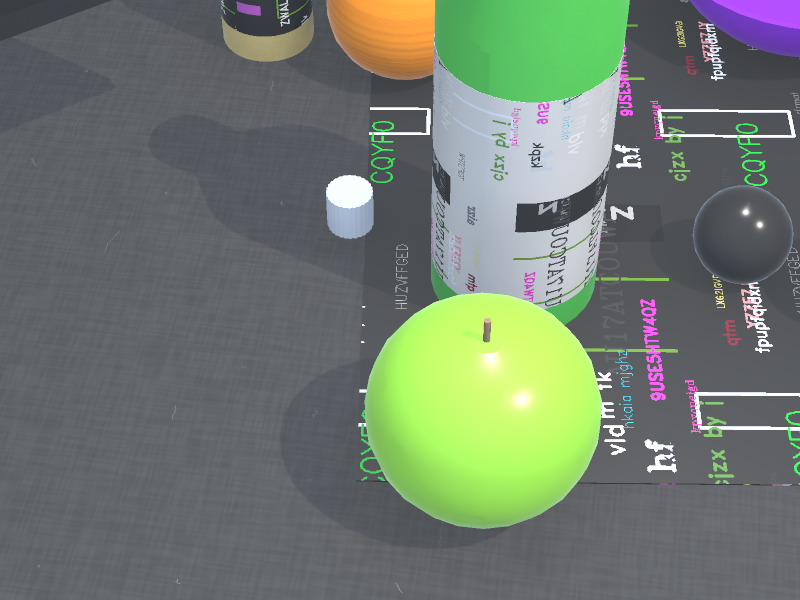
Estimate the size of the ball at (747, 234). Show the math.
True size: about 3.9 cm
Opposite edges: (693, 234), (792, 234)
Size in the image = 792 - 693 = 99 px
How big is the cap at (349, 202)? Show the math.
True size: about 2.6 cm
Opposite edges: (348, 175), (351, 238)
Size in the image = sqrt((351 - 348)^2 + (238 - 175)^2) = 63 px
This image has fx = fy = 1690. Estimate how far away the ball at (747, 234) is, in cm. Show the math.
Depth = focal length * true size / size in the image = 1690 * 3.9 / 99 = 66.6 cm
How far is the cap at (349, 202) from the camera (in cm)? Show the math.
Depth = focal length * true size / size in the image = 1690 * 2.6 / 63 = 69.7 cm
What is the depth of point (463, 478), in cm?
56.6
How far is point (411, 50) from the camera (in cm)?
73.8
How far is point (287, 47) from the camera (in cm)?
78.3
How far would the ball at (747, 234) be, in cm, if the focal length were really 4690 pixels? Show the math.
Depth = focal length * true size / size in the image = 4690 * 3.9 / 99 = 184.8 cm
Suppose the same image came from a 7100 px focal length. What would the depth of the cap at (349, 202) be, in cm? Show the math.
Depth = focal length * true size / size in the image = 7100 * 2.6 / 63 = 293.0 cm
